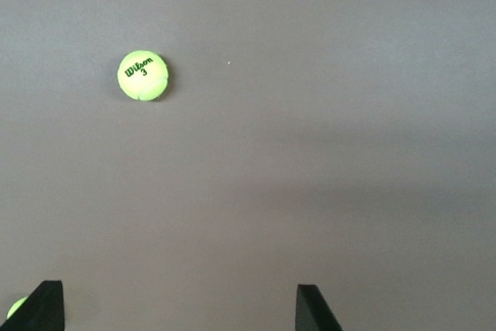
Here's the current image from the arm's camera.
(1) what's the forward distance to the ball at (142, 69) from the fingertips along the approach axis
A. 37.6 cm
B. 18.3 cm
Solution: A
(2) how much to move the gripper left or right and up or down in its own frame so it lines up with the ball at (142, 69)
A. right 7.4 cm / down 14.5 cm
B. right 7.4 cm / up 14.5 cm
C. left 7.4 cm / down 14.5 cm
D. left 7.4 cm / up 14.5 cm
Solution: D
